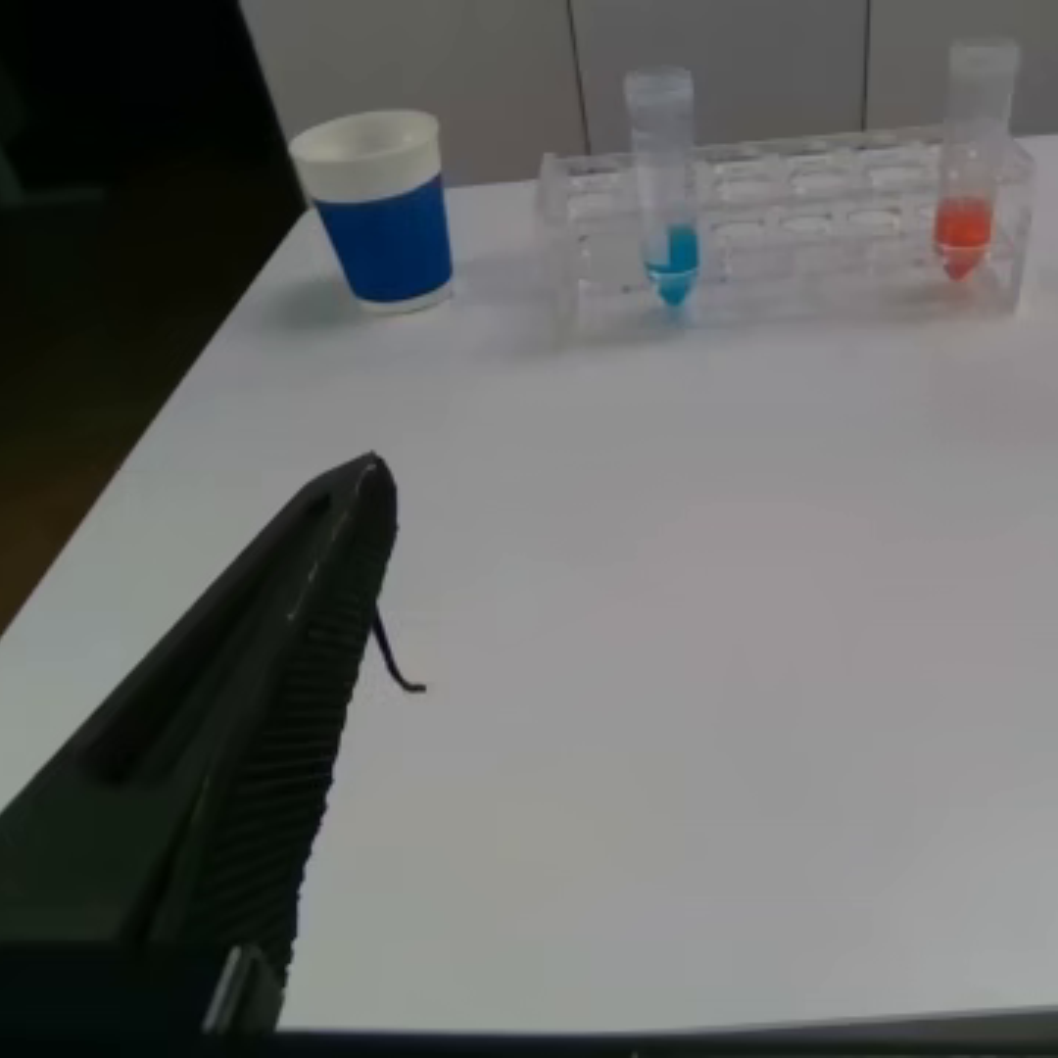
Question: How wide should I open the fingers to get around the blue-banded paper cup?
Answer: Approximately 6.3 centimeters

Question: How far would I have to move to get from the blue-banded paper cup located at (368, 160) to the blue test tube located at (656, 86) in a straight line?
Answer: Approximately 15.1 centimeters

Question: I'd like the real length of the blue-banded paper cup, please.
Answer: Approximately 10.7 centimeters

